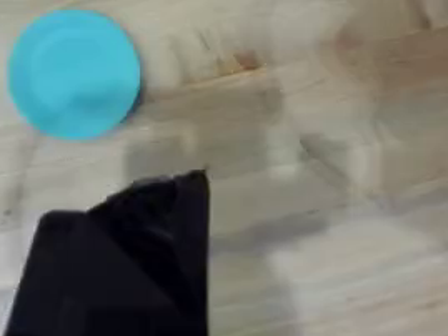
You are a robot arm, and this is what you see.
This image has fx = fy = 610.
(1) What's the turquoise plate at column 75, row 73's width? (Unit: centimetres) A rough figure will do. Digits only.
Solution: 12
(2) Can you tell how far the turquoise plate at column 75, row 73 is from the camera? (Unit: centimetres) A rough figure will do. Digits only.
Solution: 54
